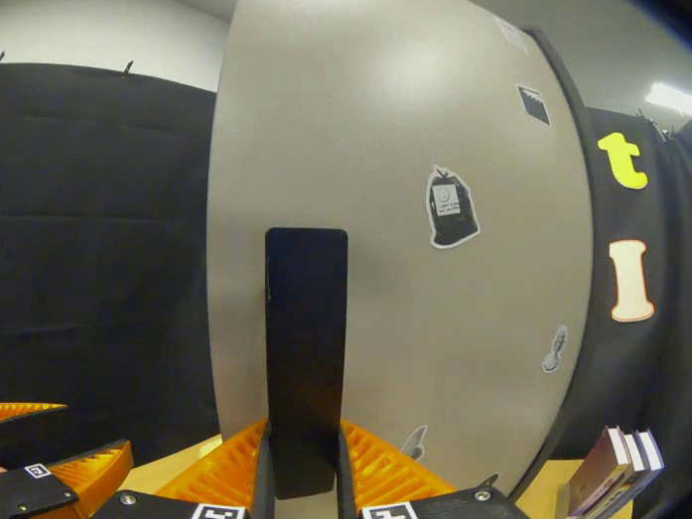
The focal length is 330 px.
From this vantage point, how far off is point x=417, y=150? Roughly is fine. 17 cm
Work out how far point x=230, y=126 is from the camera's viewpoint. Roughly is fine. 14 cm
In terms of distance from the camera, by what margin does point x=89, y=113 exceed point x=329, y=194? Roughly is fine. 27 cm
